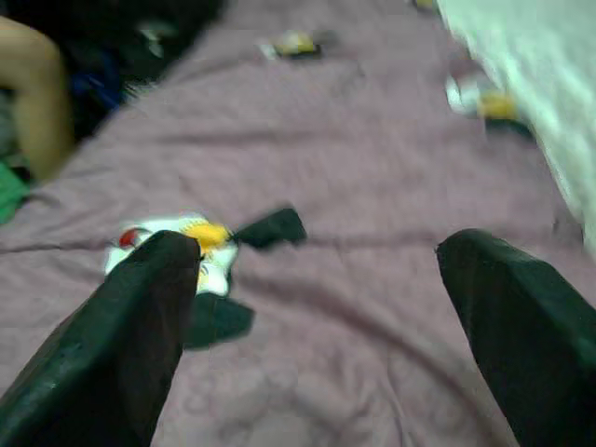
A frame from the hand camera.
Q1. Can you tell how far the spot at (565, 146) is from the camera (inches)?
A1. 12.2 in

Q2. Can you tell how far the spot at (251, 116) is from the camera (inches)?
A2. 16.0 in

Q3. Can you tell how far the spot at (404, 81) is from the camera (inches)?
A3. 16.1 in

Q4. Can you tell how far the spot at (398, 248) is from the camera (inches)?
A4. 8.5 in

